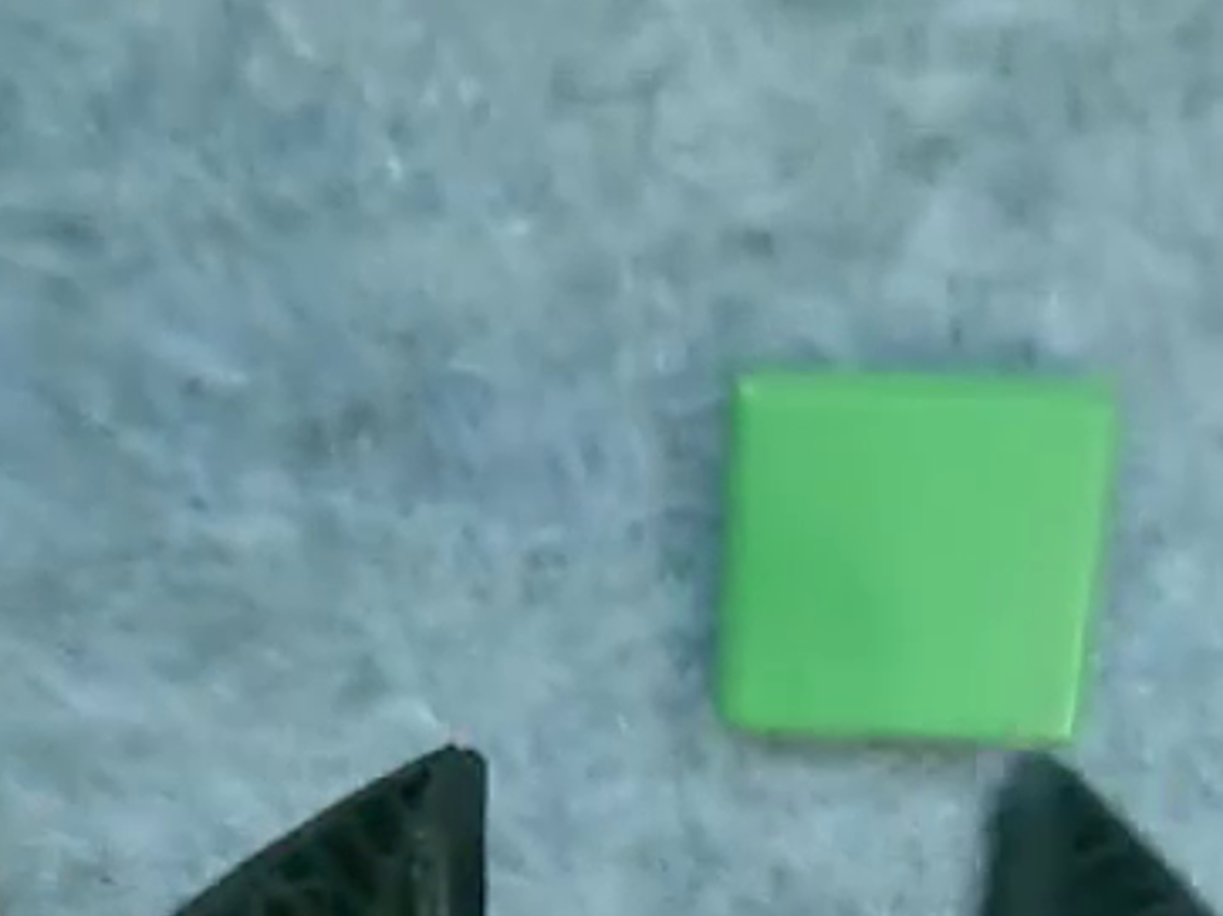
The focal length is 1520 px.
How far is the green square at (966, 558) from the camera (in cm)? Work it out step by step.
Real size ≈ 3.5 cm
Edges: (728, 548), (1096, 564)
Apparent size = √((1096 − 728)² + (564 − 548)²) = 368 px
Distance from the camera = focal length × real size ÷ apparent size = 1520 × 3.5 ÷ 368 = 14.5 cm
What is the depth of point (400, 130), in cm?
15.2
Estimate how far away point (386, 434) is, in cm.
15.8
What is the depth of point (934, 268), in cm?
15.1
